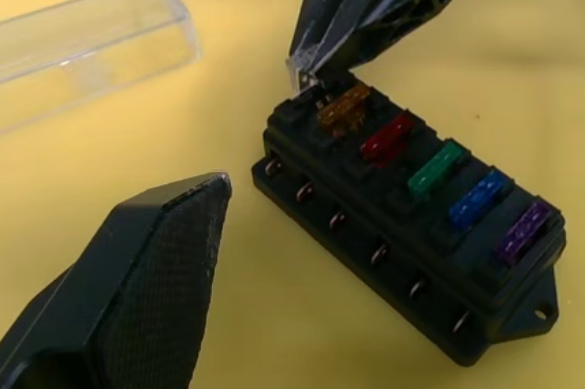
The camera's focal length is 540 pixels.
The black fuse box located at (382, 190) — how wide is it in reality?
5.0 centimetres
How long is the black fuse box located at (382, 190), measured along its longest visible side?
10.5 centimetres
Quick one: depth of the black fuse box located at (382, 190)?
16.0 centimetres
